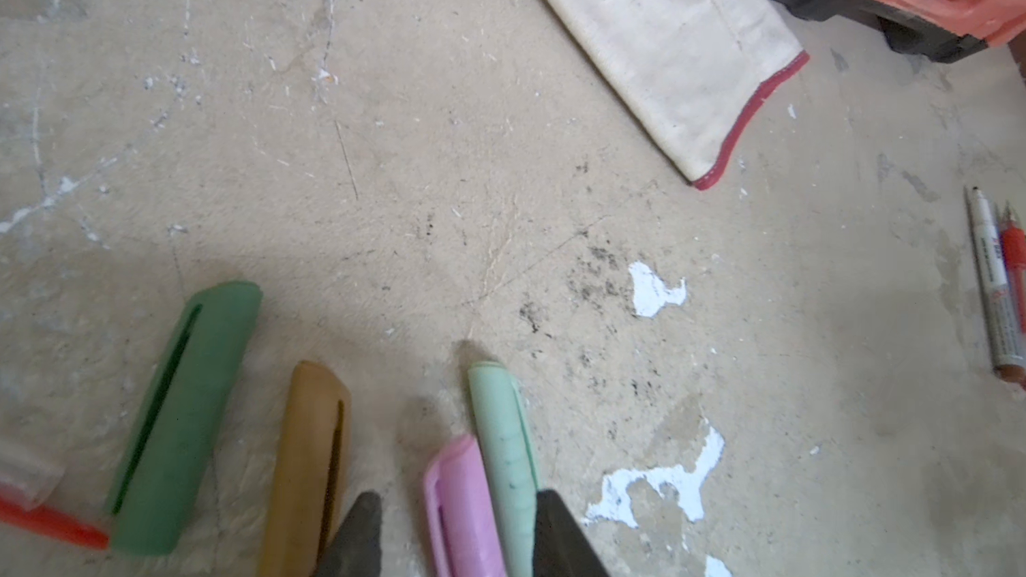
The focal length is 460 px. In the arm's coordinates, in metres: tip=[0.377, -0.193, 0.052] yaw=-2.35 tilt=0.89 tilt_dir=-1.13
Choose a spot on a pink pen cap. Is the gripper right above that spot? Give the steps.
Pink pen cap: pixel (469, 556)
Where the gripper would land: (406, 499)
Gap right in the image ≈ 0.015 m
Gap up in the image ≈ -0.012 m
Image right, in the arm's axes = (cos(yaw), sin(yaw)) = (cos(-2.35), sin(-2.35)) = (-0.703, -0.711)
Image up, in the arm's axes = (-sin(yaw), cos(yaw)) = (0.711, -0.703)
Move = gap right × image right + gap up × image up = 0.015 × (-0.703, -0.711) + (-0.012) × (0.711, -0.703) = (-0.019, -0.002) m
New position = tip + move = (0.377, -0.193) + (-0.019, -0.002) = (0.358, -0.195) m
Length of the move = √((-0.019)² + (-0.002)²) = 0.019 m
Lined up (within 0.02 m)? 0.019 < 0.02, so yes
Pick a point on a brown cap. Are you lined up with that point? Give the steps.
Brown cap: pixel (302, 494)
Where the gripper would land: (406, 499)
Gap right in the image ≈ -0.029 m
Gap up in the image ≈ 0.004 m
Image right, in the arm's axes = (cos(yaw), sin(yaw)) = (cos(-2.35), sin(-2.35)) = (-0.703, -0.711)
Image up, in the arm's axes = (-sin(yaw), cos(yaw)) = (0.711, -0.703)
Move = gap right × image right + gap up × image up = -0.029 × (-0.703, -0.711) + 0.004 × (0.711, -0.703) = (0.023, 0.018) m
New position = tip + move = (0.377, -0.193) + (0.023, 0.018) = (0.400, -0.175) m
Length of the move = √(0.023² + 0.018²) = 0.029 m
Lined up (within 0.02 m)? 0.029 ≥ 0.02, so no
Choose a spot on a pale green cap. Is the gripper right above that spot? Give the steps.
Pale green cap: pixel (503, 457)
Where the gripper would land: (406, 499)
Gap right in the image ≈ 0.026 m
Gap up in the image ≈ 0.010 m
Image right, in the arm's axes = (cos(yaw), sin(yaw)) = (cos(-2.35), sin(-2.35)) = (-0.703, -0.711)
Image up, in the arm's axes = (-sin(yaw), cos(yaw)) = (0.711, -0.703)
Move = gap right × image right + gap up × image up = 0.026 × (-0.703, -0.711) + 0.010 × (0.711, -0.703) = (-0.011, -0.026) m
New position = tip + move = (0.377, -0.193) + (-0.011, -0.026) = (0.366, -0.219) m
Length of the move = √((-0.011)² + (-0.026)²) = 0.028 m
Lined up (within 0.02 m)? 0.028 ≥ 0.02, so no
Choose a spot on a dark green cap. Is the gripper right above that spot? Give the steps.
Dark green cap: pixel (183, 416)
Where the gripper would land: (406, 499)
Gap right in the image ≈ -0.056 m
Gap up in the image ≈ 0.020 m
Image right, in the arm's axes = (cos(yaw), sin(yaw)) = (cos(-2.35), sin(-2.35)) = (-0.703, -0.711)
Image up, in the arm's axes = (-sin(yaw), cos(yaw)) = (0.711, -0.703)
Move = gap right × image right + gap up × image up = -0.056 × (-0.703, -0.711) + 0.020 × (0.711, -0.703) = (0.054, 0.026) m
New position = tip + move = (0.377, -0.193) + (0.054, 0.026) = (0.431, -0.167) m
Length of the move = √(0.054² + 0.026²) = 0.060 m
Lined up (within 0.02 m)? 0.060 ≥ 0.02, so no
